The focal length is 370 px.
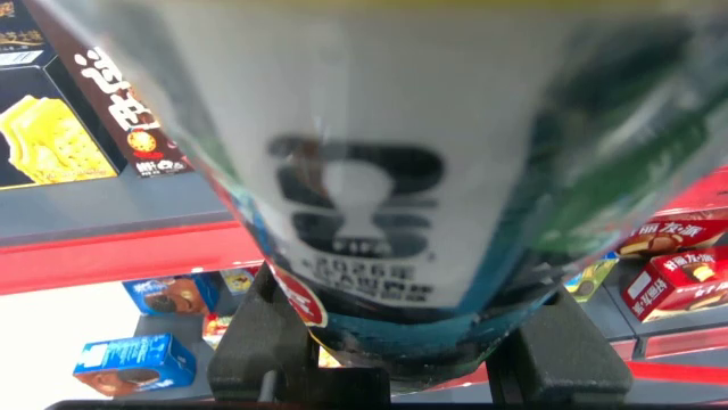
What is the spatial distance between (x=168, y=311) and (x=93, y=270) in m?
0.402

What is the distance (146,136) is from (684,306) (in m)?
0.826

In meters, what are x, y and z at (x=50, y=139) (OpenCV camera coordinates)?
(-0.248, -0.054, 0.297)

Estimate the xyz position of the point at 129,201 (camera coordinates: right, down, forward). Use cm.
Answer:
(-19.3, -0.6, 30.9)

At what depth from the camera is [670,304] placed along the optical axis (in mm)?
616

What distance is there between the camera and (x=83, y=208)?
0.304 metres

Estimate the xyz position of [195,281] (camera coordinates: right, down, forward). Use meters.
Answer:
(-0.267, 0.117, 0.596)

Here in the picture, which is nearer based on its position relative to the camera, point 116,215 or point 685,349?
point 116,215

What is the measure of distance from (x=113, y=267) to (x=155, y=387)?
1.291 feet

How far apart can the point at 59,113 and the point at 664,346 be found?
913 millimetres

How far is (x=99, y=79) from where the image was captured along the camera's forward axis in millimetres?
263

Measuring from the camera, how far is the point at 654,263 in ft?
2.012

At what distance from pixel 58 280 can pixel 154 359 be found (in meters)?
0.292

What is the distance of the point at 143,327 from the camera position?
64.9 centimetres

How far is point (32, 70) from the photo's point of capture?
0.847 ft

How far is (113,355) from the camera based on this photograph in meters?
0.541

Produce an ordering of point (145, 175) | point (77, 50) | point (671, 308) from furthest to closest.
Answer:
point (671, 308)
point (145, 175)
point (77, 50)

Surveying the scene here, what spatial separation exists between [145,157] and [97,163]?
0.045 m

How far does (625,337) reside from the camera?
0.645 m

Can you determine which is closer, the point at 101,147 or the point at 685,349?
the point at 101,147

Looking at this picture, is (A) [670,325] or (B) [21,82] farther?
(A) [670,325]

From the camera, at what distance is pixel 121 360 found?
538 mm

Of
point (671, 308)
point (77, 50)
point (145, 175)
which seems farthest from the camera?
point (671, 308)
